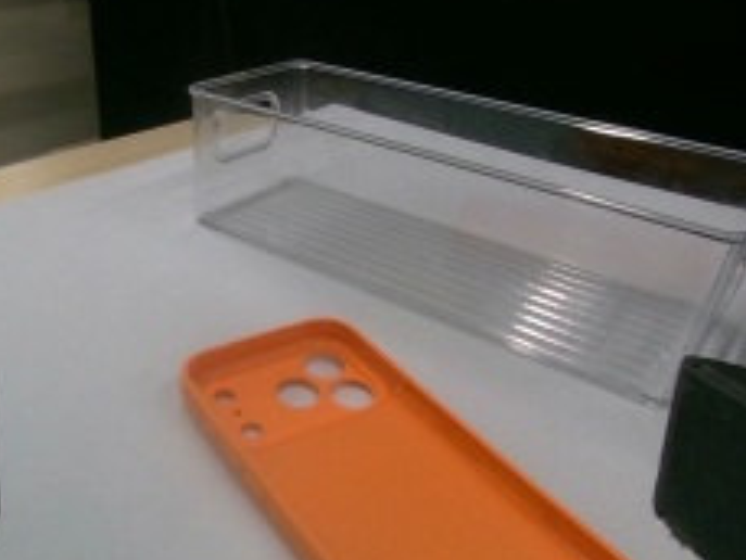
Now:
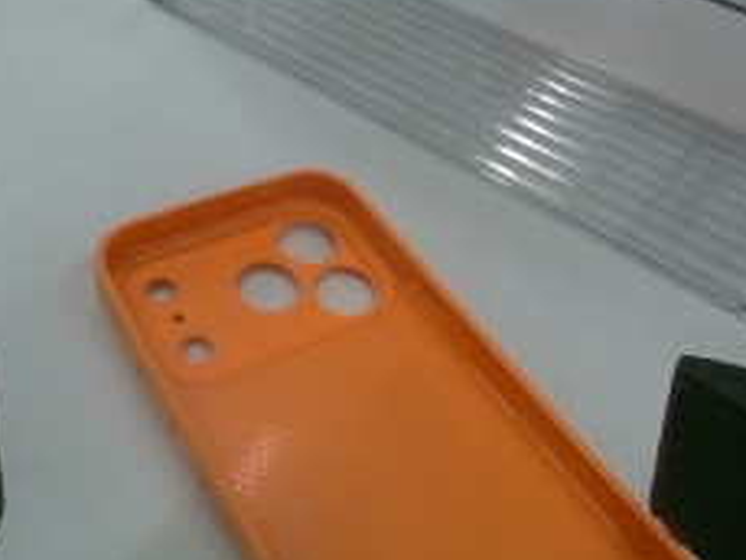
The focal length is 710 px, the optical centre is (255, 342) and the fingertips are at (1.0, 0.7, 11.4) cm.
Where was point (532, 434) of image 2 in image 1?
[490, 474]
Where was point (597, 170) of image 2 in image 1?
[532, 316]
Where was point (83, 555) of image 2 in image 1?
[181, 549]
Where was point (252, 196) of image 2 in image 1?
[285, 336]
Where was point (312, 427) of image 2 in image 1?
[335, 473]
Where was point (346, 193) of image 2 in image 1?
[350, 333]
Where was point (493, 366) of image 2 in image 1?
[458, 432]
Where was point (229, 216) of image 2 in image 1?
[270, 349]
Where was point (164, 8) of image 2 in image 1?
[211, 227]
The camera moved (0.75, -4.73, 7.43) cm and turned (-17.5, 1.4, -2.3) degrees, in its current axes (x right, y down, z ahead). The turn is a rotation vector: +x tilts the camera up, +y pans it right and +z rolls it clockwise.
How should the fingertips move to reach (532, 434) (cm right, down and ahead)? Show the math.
In image 1: (490, 474)
Lens distortion: small
Corrected for the turn = (490, 474) rotated by (17.5, -1.4, 2.3) degrees = (467, 264)
Parallax in y = 264 − 434 = -170 px
Pixels from centre = 264 − 342 = -78 px
Depth = (focal length × move down − pixels from centre × move ahead) ÷ parallax = (710 × (-4.73) − (-78) × 7.43) ÷ (-170) = (-3358.3 − (-579.54)) ÷ (-170) = -2778.76 ÷ (-170) = 16.3 cm
Right of the camera = (x − centre x) × depth ÷ focal length = (532 − 255) × 16.3 ÷ 710 = 6.4 cm
Down from the camera = (y − centre y) × depth ÷ focal length = (434 − 342) × 16.3 ÷ 710 = 2.1 cm
Offset = (right, down, depth) − fingertips = (6.4, 2.1, 16.3) − (1.0, 0.7, 11.4) = (5.4, 1.4, 4.9) cm
Between the fingers? no
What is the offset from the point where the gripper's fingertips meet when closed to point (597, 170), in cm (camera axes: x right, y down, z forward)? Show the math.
In image 1: (532, 316)
Lens distortion: small
Corrected for the turn = (532, 316) rotated by (17.5, -1.4, 2.3) degrees = (533, 102)
Parallax in y = 102 − 170 = -68 px
Pixels from centre = 102 − 342 = -240 px
Depth = (focal length × move down − pixels from centre × move ahead) ÷ parallax = (710 × (-4.73) − (-240) × 7.43) ÷ (-68) = (-3358.3 − (-1783.2)) ÷ (-68) = -1575.1 ÷ (-68) = 23.2 cm
Right of the camera = (x − centre x) × depth ÷ focal length = (597 − 255) × 23.2 ÷ 710 = 11.2 cm
Down from the camera = (y − centre y) × depth ÷ focal length = (170 − 342) × 23.2 ÷ 710 = -5.6 cm
Offset = (right, down, depth) − fingertips = (11.2, -5.6, 23.2) − (1.0, 0.7, 11.4) = (10.2, -6.3, 11.8) cm
Between the fingers? no
